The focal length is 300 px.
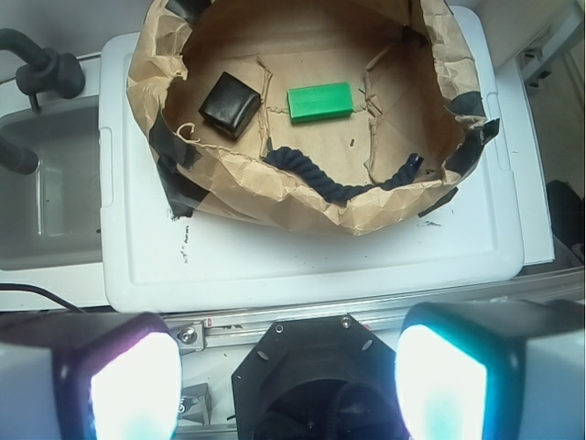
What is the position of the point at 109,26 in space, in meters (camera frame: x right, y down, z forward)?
(-0.181, -0.212, 0.302)

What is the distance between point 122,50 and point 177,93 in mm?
89

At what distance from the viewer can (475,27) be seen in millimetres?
305

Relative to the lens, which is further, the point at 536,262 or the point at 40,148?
the point at 40,148

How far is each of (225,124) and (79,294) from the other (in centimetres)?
23.3

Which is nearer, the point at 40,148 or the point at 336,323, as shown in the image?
the point at 336,323

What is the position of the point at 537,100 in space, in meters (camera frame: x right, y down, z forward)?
(0.287, -0.137, 0.306)

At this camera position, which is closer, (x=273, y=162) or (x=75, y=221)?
(x=273, y=162)

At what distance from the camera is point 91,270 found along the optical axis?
12.13 inches

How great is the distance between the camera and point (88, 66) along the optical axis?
326 mm

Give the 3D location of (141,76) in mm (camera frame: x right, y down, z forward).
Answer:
(-97, -104, 208)

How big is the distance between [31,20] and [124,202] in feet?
0.700

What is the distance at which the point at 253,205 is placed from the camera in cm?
19.6

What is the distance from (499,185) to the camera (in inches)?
11.52

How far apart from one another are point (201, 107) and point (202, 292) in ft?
0.577

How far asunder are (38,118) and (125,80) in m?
0.122

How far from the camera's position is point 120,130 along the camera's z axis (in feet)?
1.011

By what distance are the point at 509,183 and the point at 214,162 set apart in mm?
296

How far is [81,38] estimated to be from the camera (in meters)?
0.309

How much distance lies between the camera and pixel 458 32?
197 mm

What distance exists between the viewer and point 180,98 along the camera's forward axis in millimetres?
304
